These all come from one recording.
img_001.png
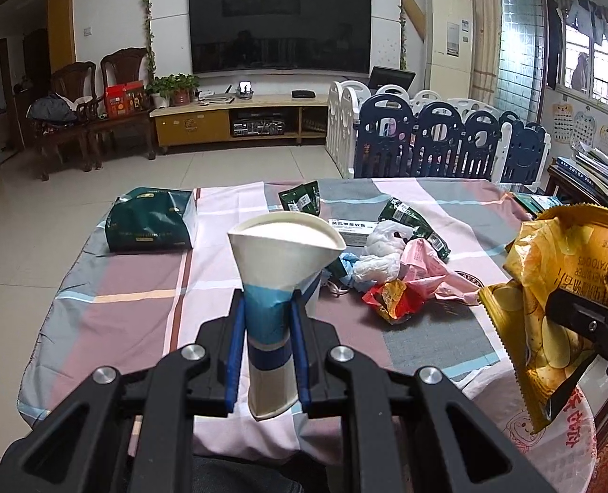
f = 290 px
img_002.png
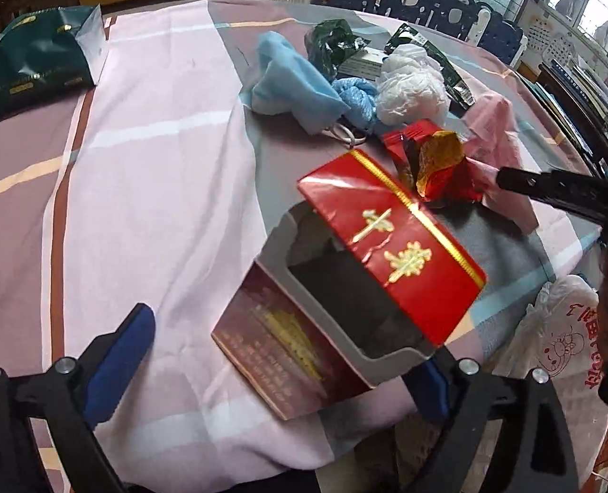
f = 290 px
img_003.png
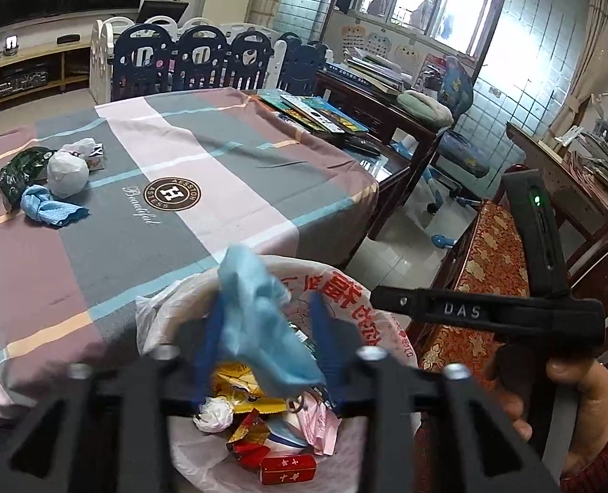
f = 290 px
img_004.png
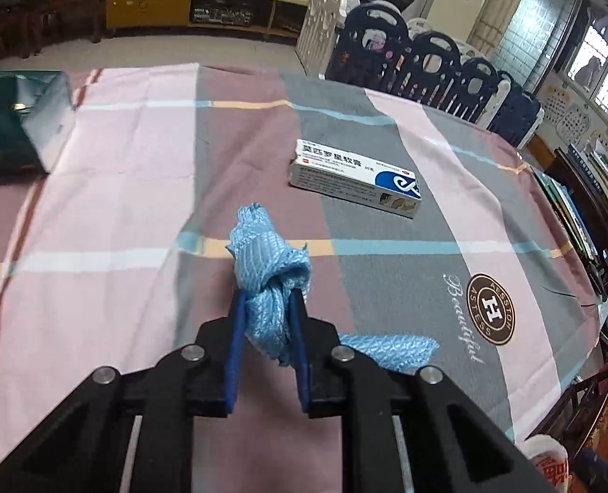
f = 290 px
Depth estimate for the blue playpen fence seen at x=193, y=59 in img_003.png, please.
1.37 m.
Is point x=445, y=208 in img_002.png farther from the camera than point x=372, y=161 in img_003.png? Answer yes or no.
No.
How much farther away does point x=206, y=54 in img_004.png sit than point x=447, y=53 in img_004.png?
0.23 m.
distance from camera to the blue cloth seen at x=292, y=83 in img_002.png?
0.17 m.
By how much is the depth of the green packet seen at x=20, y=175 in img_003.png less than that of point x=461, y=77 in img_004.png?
1.06 m.
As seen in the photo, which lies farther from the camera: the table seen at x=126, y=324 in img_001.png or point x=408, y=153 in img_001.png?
Point x=408, y=153 in img_001.png.
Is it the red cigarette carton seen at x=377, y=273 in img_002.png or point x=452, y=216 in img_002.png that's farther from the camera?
Point x=452, y=216 in img_002.png.
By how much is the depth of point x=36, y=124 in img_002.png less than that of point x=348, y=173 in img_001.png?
1.58 m.
